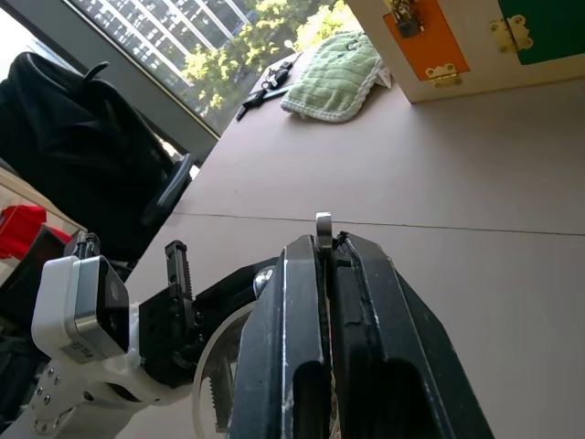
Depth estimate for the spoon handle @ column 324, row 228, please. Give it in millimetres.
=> 95 millimetres.
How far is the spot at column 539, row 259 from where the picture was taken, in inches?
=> 8.2 inches.
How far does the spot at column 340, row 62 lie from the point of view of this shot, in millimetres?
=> 469 millimetres.
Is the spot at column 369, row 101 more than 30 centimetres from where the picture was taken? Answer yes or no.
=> Yes.
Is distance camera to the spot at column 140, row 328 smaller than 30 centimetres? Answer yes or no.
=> Yes.
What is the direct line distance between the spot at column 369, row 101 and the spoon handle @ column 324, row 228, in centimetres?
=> 37.9 centimetres.
